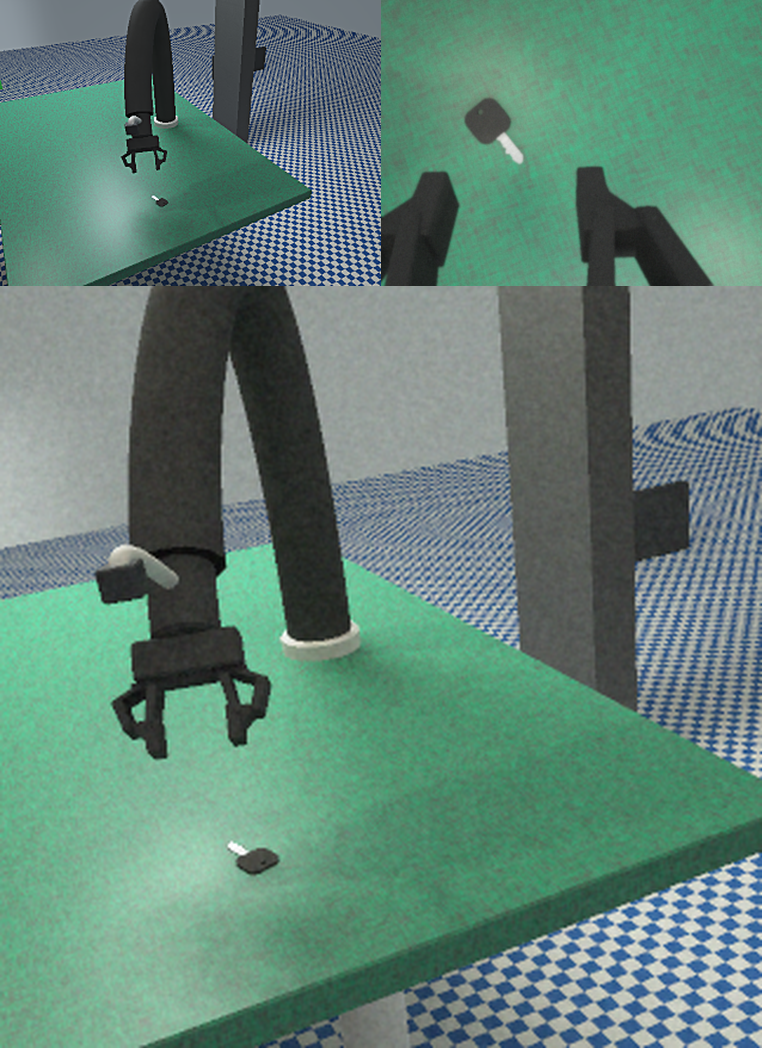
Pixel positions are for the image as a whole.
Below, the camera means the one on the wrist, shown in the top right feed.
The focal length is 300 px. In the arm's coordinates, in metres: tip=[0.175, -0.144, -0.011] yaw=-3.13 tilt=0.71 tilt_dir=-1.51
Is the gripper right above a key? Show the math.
Key: at (492, 126)
Going straight down, the gripper lands at: (536, 159)
Gap right in the image ≈ -0.029 m
Gap up in the image ≈ 0.023 m
Image right, in the arm's axes = (cos(yaw), sin(yaw)) = (cos(-3.13), sin(-3.13)) = (-1.000, -0.012)
Image up, in the arm's axes = (-sin(yaw), cos(yaw)) = (0.012, -1.000)
Move = gap right * image right + gap up * image up = -0.029 * (-1.000, -0.012) + 0.023 * (0.012, -1.000) = (0.029, -0.023) m
New position = tip + move = (0.175, -0.144) + (0.029, -0.023) = (0.204, -0.167) m
Distance to move = sqrt(0.029^2 + (-0.023)^2) = 0.037 m
Lined up (within 0.02 m)? 0.037 >= 0.02, so no
